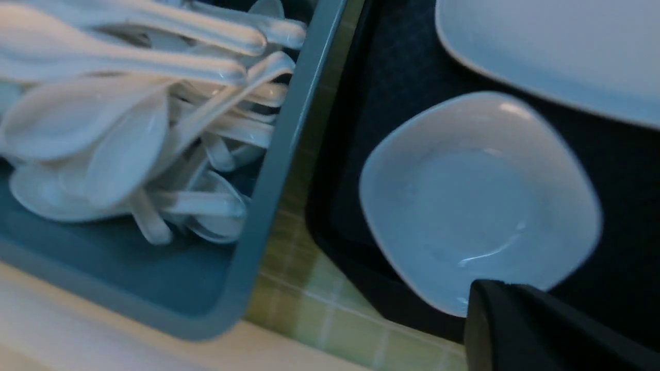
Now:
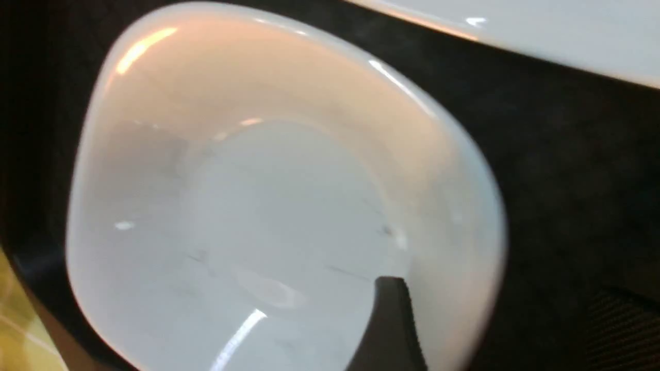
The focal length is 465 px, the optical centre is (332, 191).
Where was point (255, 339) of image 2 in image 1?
[496, 256]
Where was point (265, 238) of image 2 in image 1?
[497, 198]
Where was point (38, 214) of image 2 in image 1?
[330, 200]
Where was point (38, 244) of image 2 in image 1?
[331, 218]
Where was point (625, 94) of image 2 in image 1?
out of view
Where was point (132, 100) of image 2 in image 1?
[438, 120]
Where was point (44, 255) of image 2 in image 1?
[335, 225]
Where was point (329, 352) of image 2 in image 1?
[544, 257]
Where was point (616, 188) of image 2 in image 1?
out of view
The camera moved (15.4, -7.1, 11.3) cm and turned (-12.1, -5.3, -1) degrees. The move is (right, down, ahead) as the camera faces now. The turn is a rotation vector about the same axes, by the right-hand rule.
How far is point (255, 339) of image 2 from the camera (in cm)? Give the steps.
Match in image 1: (496, 256)
Lens distortion: small
With the camera's turn undone = (496, 256) rotated by (12.1, 5.3, 1) degrees = (544, 161)
Disparity in x = 544 - 255 = 289 px
Pixels from centre = 544 - 332 = 212 px
Depth = (focal length · move right - pixels from centre · move ahead) / disparity = (465 · 15.4 - 212 · 11.3) / 289 = (7161 - 2395.6) / 289 = 4765.4 / 289 = 16.5 cm
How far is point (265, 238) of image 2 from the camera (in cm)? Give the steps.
Match in image 1: (497, 198)
Lens distortion: small
With the camera's turn undone = (497, 198) rotated by (12.1, 5.3, 1) degrees = (552, 100)
Disparity in x = 552 - 265 = 287 px
Pixels from centre = 552 - 332 = 220 px
Depth = (focal length · move right - pixels from centre · move ahead) / disparity = (465 · 15.4 - 220 · 11.3) / 287 = (7161 - 2486) / 287 = 4675 / 287 = 16.3 cm
